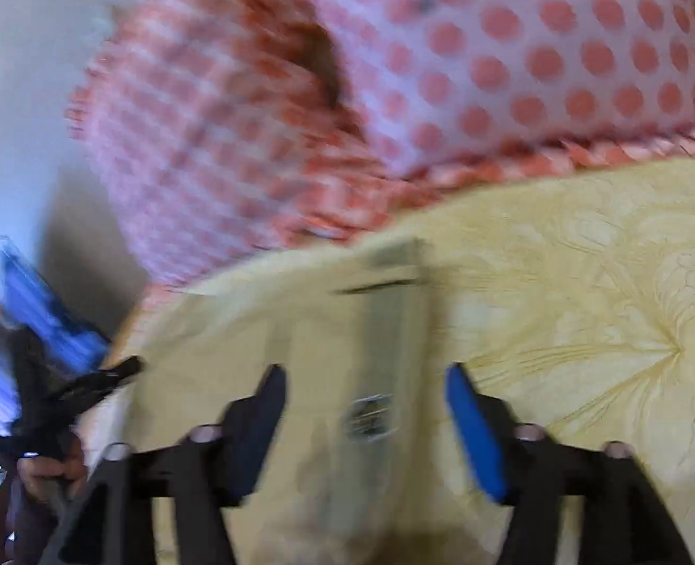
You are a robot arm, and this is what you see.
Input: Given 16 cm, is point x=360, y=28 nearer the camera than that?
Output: no
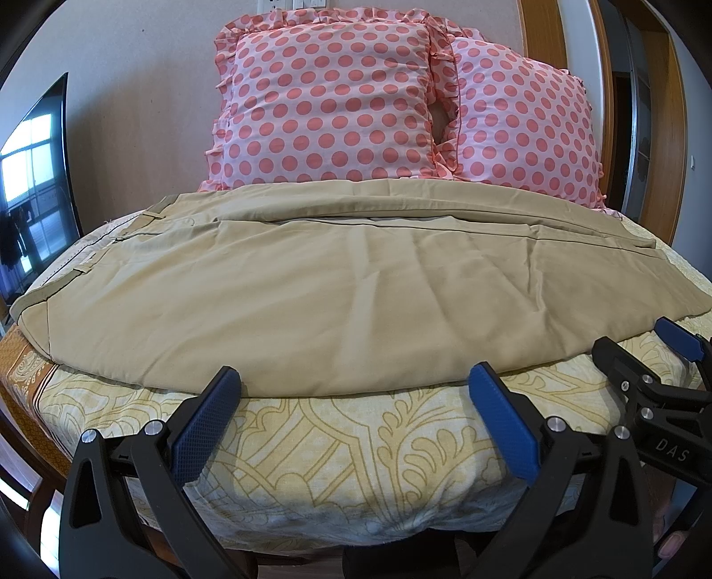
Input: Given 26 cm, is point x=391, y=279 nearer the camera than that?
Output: yes
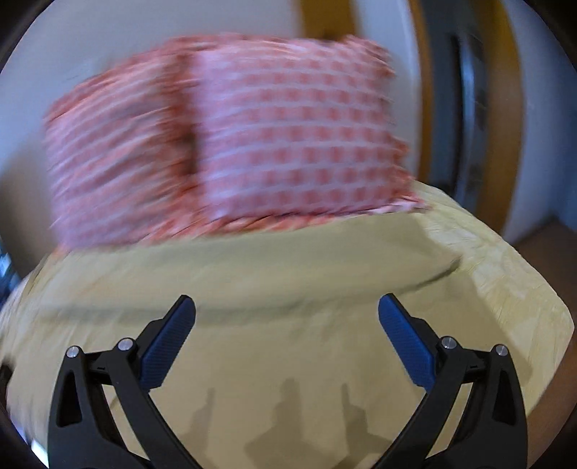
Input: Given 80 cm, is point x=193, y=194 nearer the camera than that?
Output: yes
